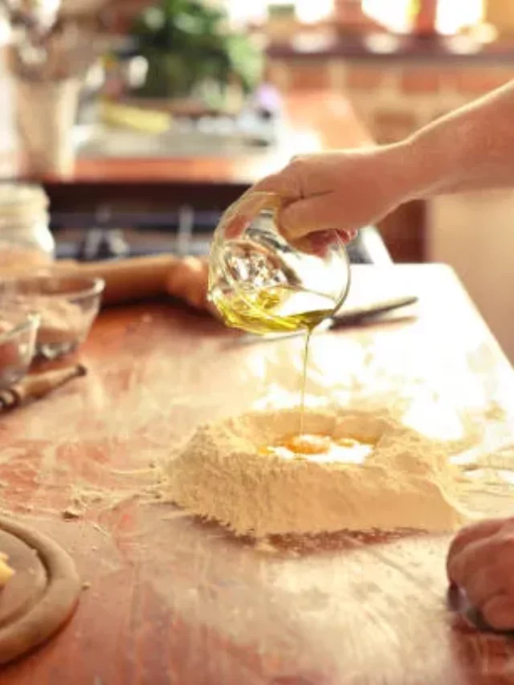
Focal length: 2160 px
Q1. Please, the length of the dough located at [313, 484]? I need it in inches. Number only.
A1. 9

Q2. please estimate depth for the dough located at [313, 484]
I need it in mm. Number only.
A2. 1731

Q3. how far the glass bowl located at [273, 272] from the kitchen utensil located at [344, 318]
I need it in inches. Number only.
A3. 14

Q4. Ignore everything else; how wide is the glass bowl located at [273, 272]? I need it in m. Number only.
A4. 0.11

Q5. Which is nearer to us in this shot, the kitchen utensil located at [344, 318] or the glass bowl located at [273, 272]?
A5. glass bowl

